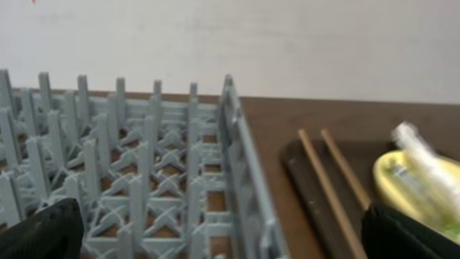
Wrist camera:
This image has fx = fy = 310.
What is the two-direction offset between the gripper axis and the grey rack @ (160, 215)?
The sideways and vertical offset from the gripper's axis to the grey rack @ (160, 215) is 0.065 m to the left and 0.172 m down.
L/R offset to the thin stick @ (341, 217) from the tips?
Roughly 0.142 m to the right for the thin stick @ (341, 217).
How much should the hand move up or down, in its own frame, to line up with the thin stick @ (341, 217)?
Offset is 0.211 m down.
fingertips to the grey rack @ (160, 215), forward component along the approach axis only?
About 0.169 m along the axis.
